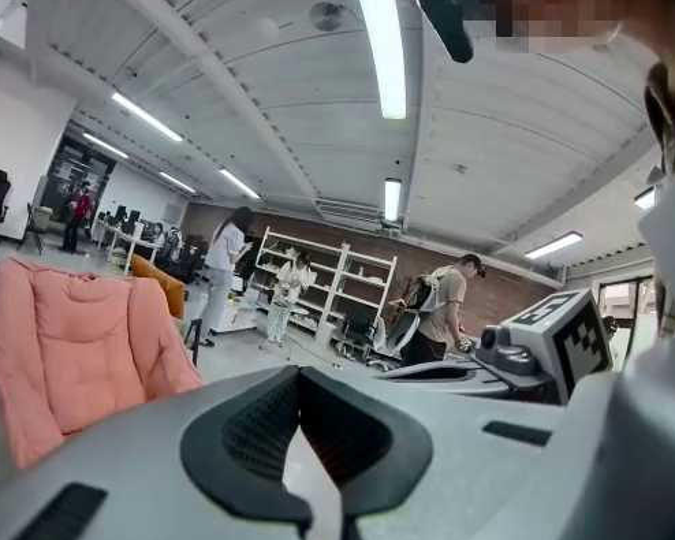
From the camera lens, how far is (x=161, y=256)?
140.44 inches

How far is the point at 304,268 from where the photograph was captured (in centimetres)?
309.9

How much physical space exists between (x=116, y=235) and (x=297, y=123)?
4537 mm

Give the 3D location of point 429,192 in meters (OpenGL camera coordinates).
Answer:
(1.495, 1.217, -3.132)

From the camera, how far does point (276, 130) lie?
8.250ft

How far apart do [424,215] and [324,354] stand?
3200 millimetres

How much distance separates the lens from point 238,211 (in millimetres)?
2027

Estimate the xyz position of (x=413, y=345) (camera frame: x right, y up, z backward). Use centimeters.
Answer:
(73.2, -70.5, -189.8)

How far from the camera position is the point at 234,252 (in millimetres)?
1928

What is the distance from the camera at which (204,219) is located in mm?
4598

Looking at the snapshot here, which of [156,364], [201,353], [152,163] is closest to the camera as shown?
[156,364]

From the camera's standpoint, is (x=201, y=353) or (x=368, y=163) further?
(x=368, y=163)

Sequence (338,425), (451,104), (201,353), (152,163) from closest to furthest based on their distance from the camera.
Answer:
(338,425), (451,104), (201,353), (152,163)

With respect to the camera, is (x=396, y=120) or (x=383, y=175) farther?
(x=383, y=175)

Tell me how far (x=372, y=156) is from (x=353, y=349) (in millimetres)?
3251

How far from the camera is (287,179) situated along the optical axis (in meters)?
4.023

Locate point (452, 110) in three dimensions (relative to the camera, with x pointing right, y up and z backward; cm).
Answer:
(115.5, 147.4, -158.6)

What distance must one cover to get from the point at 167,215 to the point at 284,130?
4.222m

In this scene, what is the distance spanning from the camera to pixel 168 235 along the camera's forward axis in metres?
3.828

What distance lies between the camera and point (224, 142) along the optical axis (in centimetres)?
294.3

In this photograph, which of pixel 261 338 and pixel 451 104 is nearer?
pixel 451 104

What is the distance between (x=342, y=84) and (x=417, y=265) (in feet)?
12.339

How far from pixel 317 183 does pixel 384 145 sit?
1834mm
